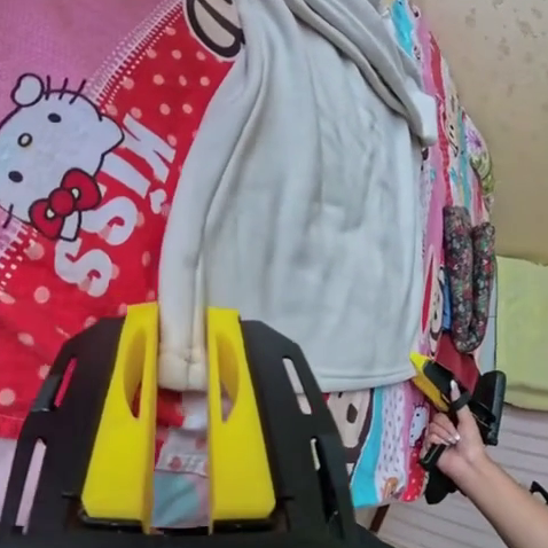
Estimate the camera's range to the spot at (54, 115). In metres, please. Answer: 0.127m.
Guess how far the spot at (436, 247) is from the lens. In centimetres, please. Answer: 68.9cm.
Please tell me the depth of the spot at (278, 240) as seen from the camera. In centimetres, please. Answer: 24.5cm.
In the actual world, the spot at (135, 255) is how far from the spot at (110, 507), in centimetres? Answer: 12.6cm.
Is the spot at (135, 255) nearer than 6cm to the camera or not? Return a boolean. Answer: False
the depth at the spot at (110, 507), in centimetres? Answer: 4.8cm.
